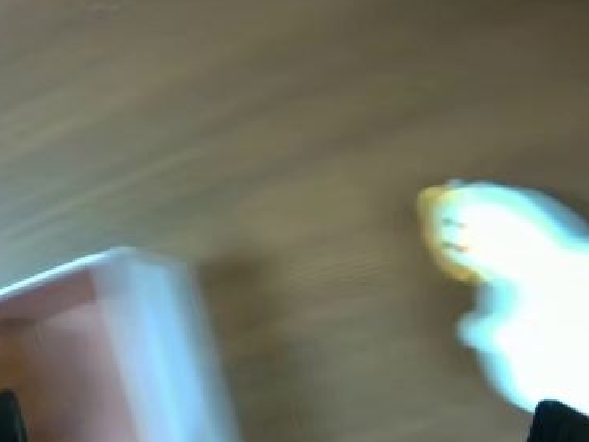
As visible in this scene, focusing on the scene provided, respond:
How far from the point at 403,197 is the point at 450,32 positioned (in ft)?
0.387

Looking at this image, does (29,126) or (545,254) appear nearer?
(545,254)

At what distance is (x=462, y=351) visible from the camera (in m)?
0.314

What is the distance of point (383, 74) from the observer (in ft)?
1.166

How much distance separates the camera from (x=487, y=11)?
350mm

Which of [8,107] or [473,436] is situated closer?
[473,436]

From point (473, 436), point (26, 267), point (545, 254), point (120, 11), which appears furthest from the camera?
point (120, 11)

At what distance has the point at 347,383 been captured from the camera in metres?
0.322

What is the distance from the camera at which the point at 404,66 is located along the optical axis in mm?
354

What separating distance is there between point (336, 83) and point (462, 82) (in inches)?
3.29

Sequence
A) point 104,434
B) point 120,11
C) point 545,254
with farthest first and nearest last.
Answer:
point 120,11, point 104,434, point 545,254

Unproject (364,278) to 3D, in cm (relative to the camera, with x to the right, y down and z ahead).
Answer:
(4.5, 3.7, 33.2)

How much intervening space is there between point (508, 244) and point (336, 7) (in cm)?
20.8

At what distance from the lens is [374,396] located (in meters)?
0.318

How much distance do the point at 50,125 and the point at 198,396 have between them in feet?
0.787

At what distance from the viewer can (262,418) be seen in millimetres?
327

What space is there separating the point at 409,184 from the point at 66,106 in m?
0.266

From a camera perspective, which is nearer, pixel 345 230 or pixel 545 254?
pixel 545 254

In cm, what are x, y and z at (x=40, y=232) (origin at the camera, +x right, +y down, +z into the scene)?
(-18.9, 0.8, 38.1)

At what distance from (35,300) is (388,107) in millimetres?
253

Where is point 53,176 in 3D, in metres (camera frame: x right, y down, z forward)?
(-0.183, -0.034, 0.388)

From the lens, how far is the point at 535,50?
1.114 ft

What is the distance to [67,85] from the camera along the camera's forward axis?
1.315 ft
